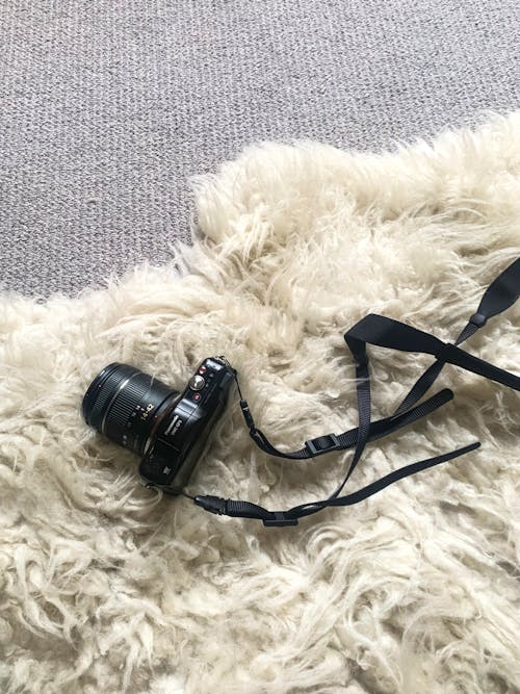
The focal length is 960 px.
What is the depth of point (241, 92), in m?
0.99
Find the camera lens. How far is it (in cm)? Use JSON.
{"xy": [127, 406], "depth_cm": 76.6}
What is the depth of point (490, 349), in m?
0.82
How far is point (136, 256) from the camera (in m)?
0.93
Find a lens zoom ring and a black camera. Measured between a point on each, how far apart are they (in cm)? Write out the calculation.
Lens zoom ring: pixel (108, 393), depth ≈ 77.3 cm
Black camera: pixel (159, 417), depth ≈ 76.4 cm
Gap across the image ≈ 4.6 cm
Depth gap = 77.3 - 76.4 = 0.9 cm
Straight-line distance = √(gap across the image² + depth gap²) = √(4.6² + 0.9²) = 4.7 cm
